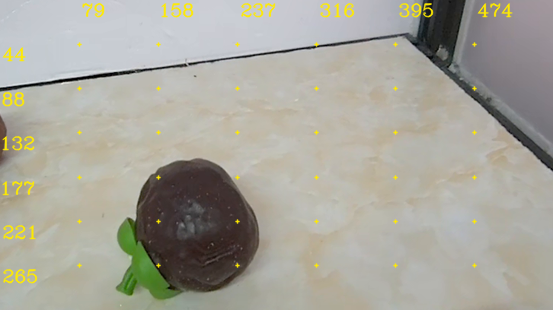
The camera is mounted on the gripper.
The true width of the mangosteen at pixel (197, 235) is 7 centimetres.
